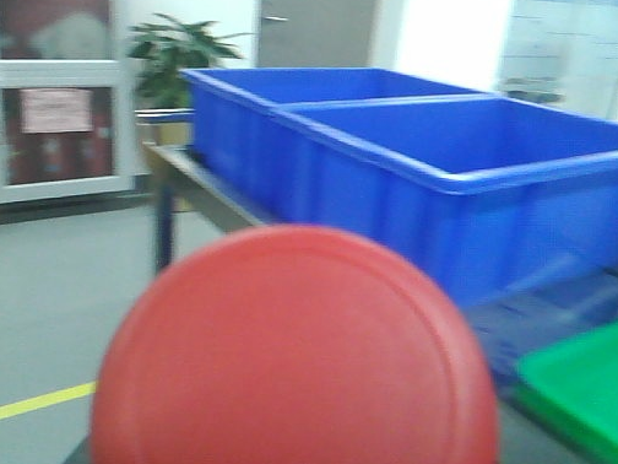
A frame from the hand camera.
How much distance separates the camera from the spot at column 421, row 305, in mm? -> about 82 mm
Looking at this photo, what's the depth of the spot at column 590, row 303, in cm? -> about 74.5 cm
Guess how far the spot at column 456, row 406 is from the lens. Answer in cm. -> about 7.5 cm
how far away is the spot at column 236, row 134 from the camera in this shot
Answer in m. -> about 0.967 m
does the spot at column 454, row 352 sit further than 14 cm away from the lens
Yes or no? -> no
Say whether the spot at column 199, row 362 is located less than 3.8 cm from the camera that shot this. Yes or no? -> no
